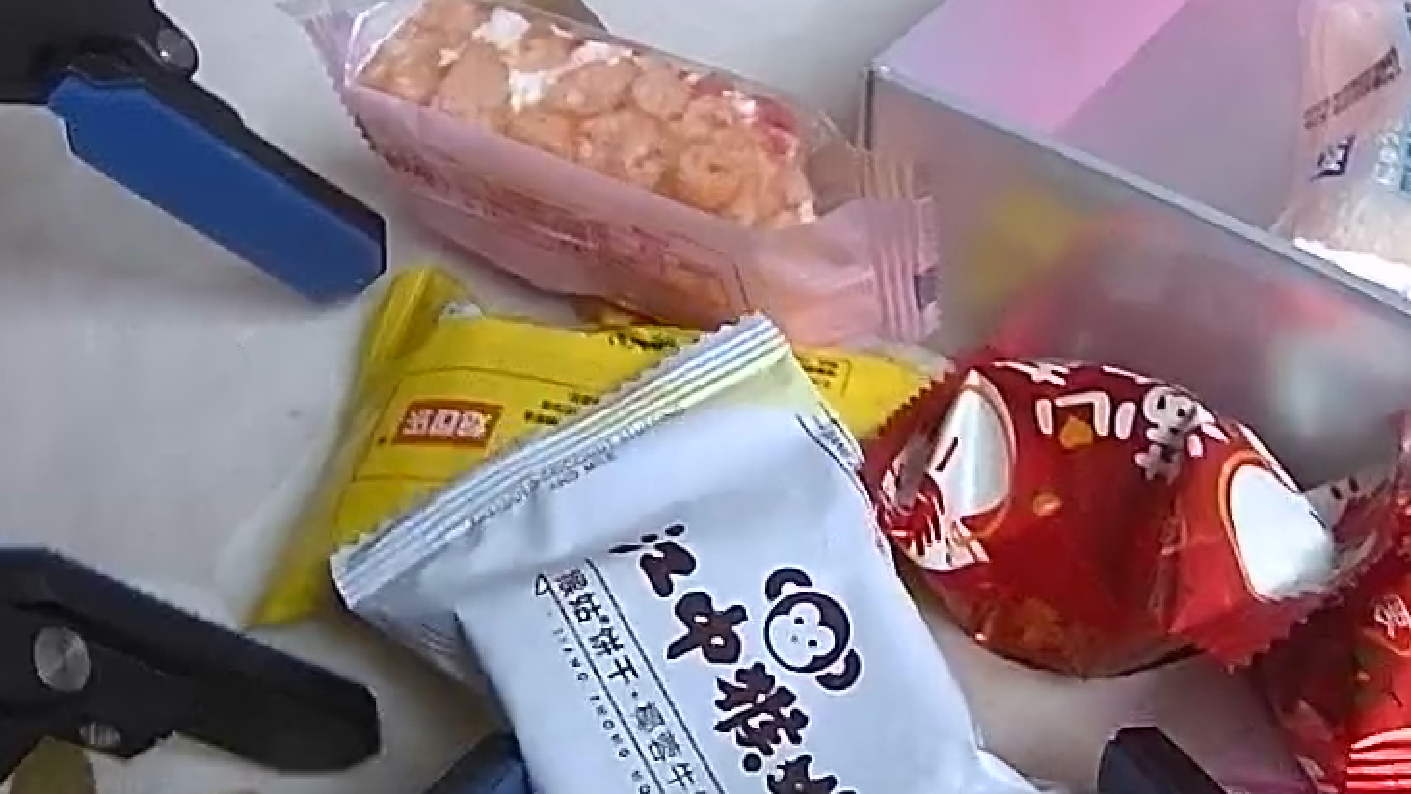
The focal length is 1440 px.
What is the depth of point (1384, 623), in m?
0.145
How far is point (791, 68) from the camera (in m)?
0.271
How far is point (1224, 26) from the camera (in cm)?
28.3
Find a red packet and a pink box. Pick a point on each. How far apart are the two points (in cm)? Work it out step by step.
Red packet: at (1074, 513), depth ≈ 16.8 cm
Pink box: at (1128, 35), depth ≈ 26.7 cm
Offset in the image plane ≈ 8.9 cm
Depth offset = 26.7 - 16.8 = 9.9 cm
Distance = √(offset in the image plane² + depth offset²) = √(8.9² + 9.9²) = 13.3 cm
